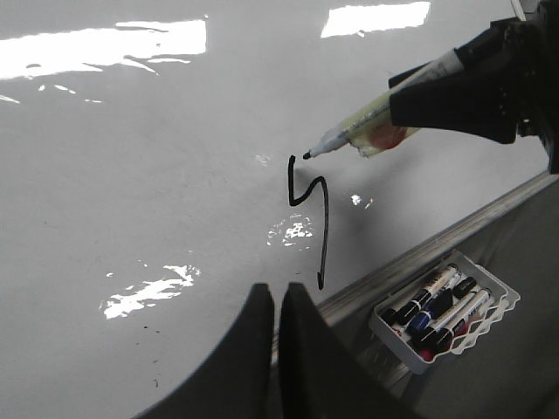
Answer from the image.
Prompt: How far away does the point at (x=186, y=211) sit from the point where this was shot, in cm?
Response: roughly 28.0 cm

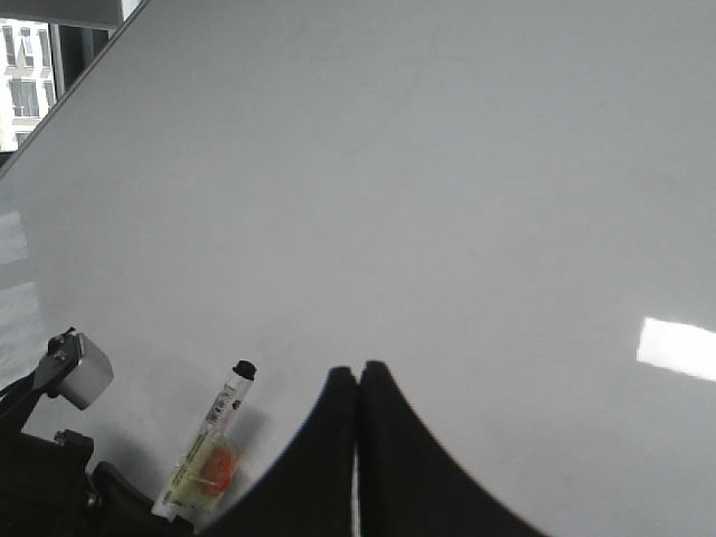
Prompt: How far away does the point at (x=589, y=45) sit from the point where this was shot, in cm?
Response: roughly 40.6 cm

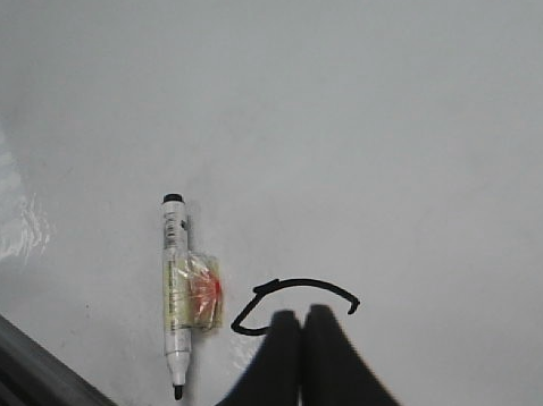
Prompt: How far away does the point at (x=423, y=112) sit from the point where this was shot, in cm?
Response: roughly 31.3 cm

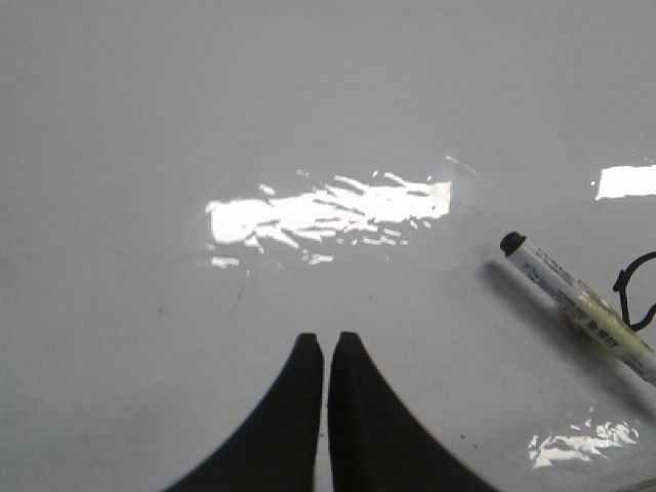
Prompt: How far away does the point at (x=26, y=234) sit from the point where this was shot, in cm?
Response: roughly 25.7 cm

